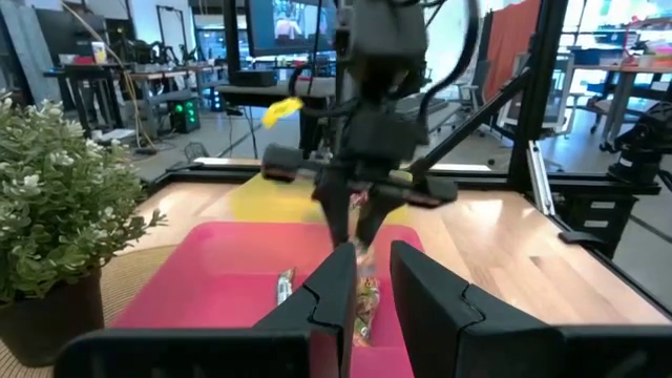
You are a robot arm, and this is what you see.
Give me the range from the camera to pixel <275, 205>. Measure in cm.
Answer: around 57.1cm
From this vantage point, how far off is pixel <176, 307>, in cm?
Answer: around 32.4cm
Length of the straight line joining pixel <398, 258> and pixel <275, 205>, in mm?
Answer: around 492mm
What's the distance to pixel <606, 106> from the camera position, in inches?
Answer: around 139.5in
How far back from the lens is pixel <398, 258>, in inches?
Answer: around 3.7in
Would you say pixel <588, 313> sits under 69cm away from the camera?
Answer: yes
